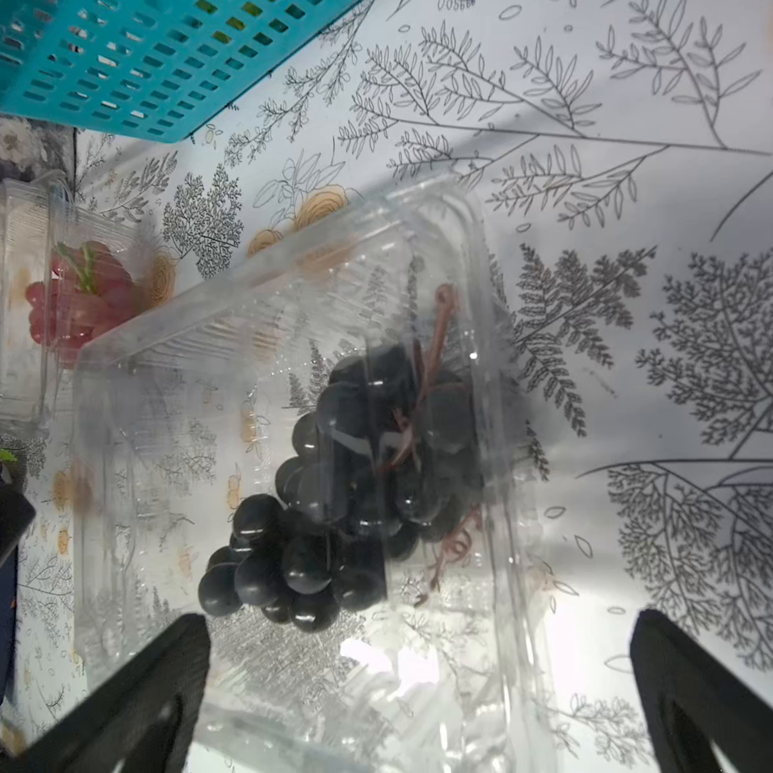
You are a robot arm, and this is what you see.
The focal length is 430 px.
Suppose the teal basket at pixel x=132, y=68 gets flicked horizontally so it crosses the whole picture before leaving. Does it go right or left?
right

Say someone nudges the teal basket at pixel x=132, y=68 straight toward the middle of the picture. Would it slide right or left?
right

